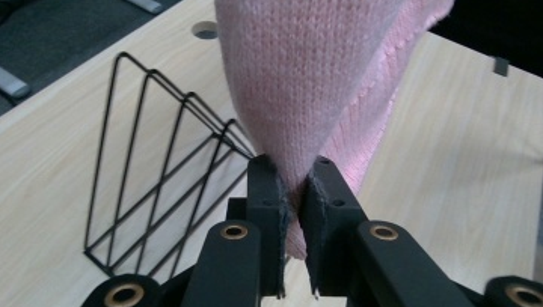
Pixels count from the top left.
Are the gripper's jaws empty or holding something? Holding something
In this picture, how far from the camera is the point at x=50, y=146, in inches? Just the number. 14.5
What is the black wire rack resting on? A light wooden table
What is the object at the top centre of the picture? It is a piece of pink knitted fabric.
